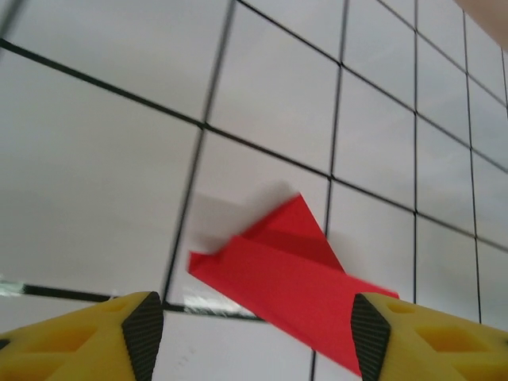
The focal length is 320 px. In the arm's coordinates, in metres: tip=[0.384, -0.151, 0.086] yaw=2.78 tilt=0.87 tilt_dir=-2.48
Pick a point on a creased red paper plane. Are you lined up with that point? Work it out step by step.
Creased red paper plane: at (279, 269)
Spot straight below the gripper: (175, 291)
Gap right in the picture ≈ 0.053 m
Gap up in the picture ≈ 0.012 m
Picture right, in the arm's axes = (cos(yaw), sin(yaw)) = (cos(2.78), sin(2.78)) = (-0.935, 0.354)
Picture up, in the arm's axes = (-sin(yaw), cos(yaw)) = (-0.354, -0.935)
Move = gap right × picture right + gap up × picture up = 0.053 × (-0.935, 0.354) + 0.012 × (-0.354, -0.935) = (-0.054, 0.008) m
Target = tip + move = (0.384, -0.151) + (-0.054, 0.008) = (0.330, -0.143) m
Length of the move = √((-0.054)² + 0.008²) = 0.055 m
Lined up (within 0.02 m)? 0.055 ≥ 0.02, so no
